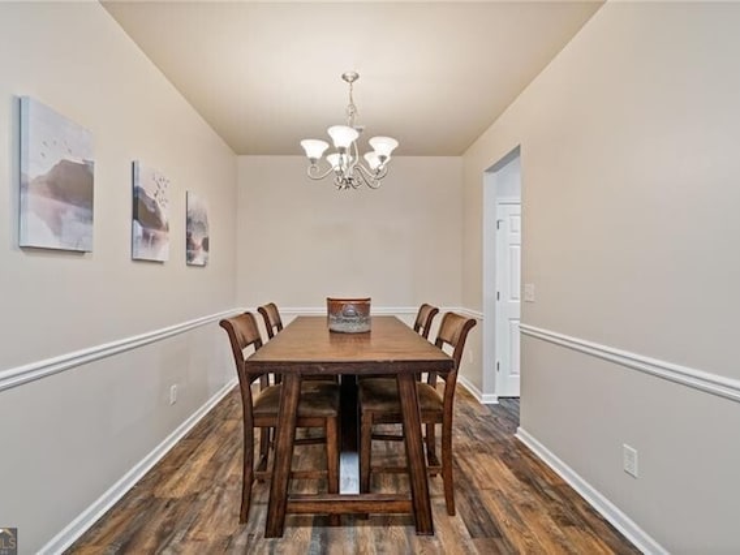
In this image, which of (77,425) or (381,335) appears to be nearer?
(77,425)

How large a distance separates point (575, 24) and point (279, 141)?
104 inches

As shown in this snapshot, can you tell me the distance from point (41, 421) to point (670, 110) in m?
2.70

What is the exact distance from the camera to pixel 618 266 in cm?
193

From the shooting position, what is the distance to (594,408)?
211 centimetres

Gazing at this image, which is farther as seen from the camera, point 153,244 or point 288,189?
point 288,189

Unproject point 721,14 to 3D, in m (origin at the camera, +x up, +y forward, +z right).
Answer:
(0.87, 1.42, 1.16)

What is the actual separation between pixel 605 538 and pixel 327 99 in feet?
9.80

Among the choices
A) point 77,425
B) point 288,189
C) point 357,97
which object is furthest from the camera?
point 288,189

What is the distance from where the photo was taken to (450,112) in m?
3.31

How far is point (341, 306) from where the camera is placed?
2444mm

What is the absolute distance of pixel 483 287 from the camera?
152 inches

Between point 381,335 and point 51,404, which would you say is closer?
point 51,404

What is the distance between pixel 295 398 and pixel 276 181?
322 centimetres

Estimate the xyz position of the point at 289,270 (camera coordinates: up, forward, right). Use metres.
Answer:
(0.08, 4.50, -0.88)

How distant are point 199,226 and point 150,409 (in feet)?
4.85

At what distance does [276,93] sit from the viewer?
2.90 metres

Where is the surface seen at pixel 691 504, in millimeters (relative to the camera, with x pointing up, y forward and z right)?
(-819, 1544, 1154)

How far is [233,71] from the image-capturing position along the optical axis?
101 inches

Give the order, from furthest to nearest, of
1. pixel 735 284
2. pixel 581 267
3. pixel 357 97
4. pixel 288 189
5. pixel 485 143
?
pixel 288 189
pixel 485 143
pixel 357 97
pixel 581 267
pixel 735 284

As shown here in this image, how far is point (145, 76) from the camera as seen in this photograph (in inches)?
93.2

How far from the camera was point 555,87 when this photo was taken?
8.23 ft

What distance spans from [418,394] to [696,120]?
1596mm
